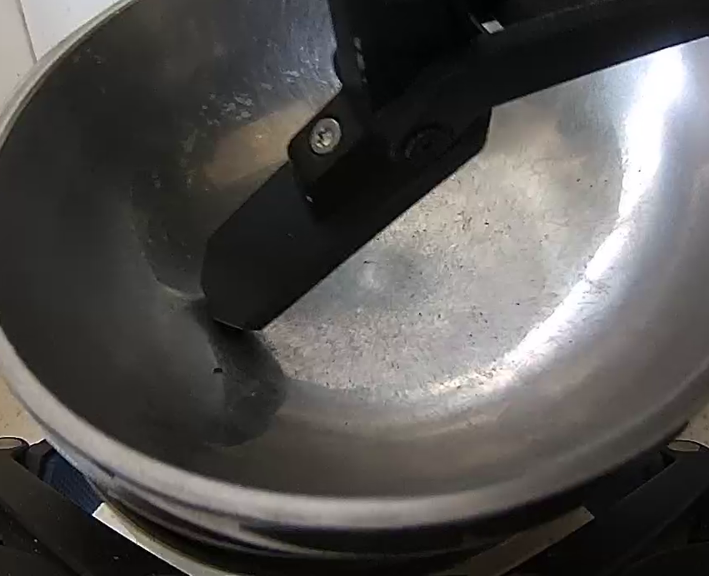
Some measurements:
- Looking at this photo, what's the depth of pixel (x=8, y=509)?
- Roughly 7 centimetres.
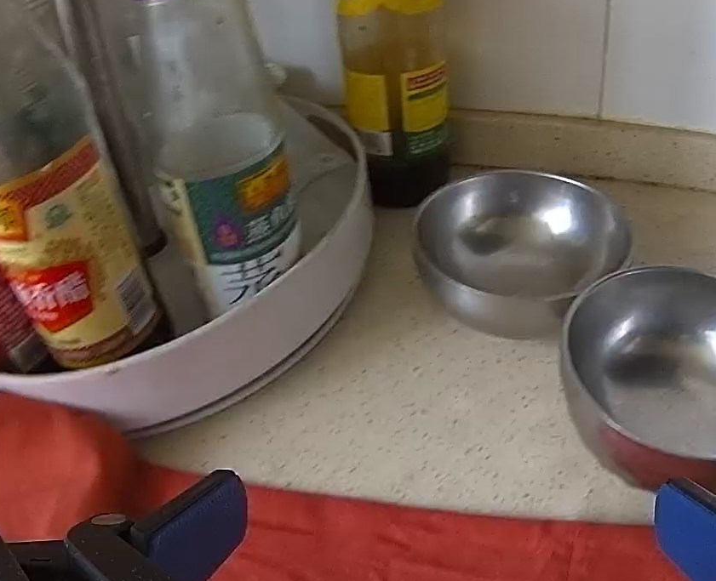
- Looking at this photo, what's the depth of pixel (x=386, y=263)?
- Roughly 39 centimetres.
